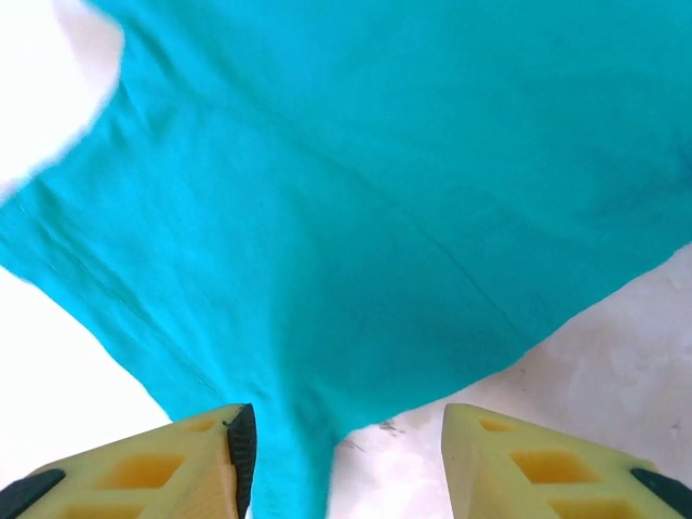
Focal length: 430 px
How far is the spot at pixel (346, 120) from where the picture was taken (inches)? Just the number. 6.1
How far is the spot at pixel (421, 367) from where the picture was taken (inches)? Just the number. 6.5
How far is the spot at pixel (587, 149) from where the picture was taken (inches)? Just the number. 6.5
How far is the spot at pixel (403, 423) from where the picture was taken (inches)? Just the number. 6.7
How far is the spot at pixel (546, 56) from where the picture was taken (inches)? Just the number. 6.3
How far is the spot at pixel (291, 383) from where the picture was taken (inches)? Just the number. 6.3
